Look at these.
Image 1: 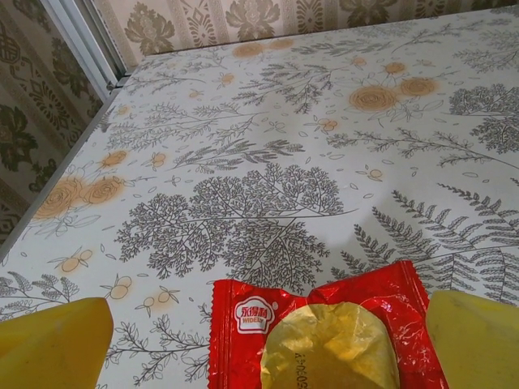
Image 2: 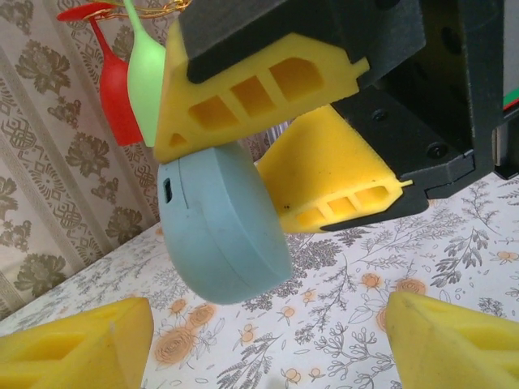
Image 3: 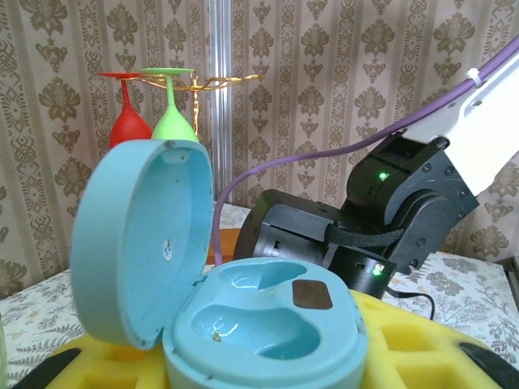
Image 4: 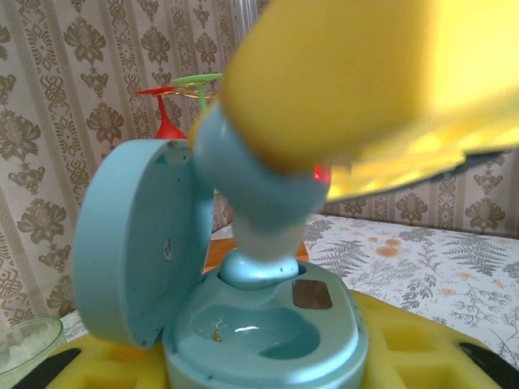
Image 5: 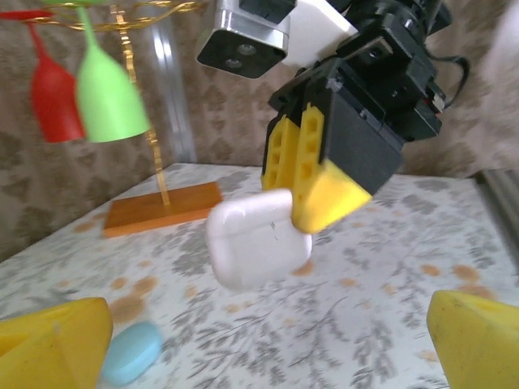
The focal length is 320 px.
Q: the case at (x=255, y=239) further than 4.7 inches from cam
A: yes
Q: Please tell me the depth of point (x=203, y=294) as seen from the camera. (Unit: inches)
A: Roughly 15.2 inches from the viewpoint.
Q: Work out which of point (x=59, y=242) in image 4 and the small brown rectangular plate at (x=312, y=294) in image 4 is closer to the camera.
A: Closer: the small brown rectangular plate at (x=312, y=294) in image 4
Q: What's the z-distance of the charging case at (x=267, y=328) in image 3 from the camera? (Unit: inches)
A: Close to 2.6 inches.
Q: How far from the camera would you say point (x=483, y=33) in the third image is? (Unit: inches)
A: Roughly 23.0 inches.
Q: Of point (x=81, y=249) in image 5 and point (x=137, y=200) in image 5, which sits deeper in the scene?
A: The farther one is point (x=137, y=200) in image 5.
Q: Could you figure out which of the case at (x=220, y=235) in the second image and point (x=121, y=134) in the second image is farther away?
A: Point (x=121, y=134) in the second image, I'd say.
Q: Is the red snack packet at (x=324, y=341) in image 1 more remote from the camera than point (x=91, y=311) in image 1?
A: yes
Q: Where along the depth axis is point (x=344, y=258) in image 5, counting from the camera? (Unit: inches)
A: About 16.8 inches.
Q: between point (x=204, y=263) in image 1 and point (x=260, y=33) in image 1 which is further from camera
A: I think point (x=260, y=33) in image 1.
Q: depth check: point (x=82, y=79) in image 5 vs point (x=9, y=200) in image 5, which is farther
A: The more distant is point (x=9, y=200) in image 5.
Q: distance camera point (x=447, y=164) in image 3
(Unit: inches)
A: 8.4 inches or so.
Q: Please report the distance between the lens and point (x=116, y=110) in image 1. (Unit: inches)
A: Its depth is about 13.5 inches.
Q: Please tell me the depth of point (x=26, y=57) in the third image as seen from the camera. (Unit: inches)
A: It's 18.8 inches away.
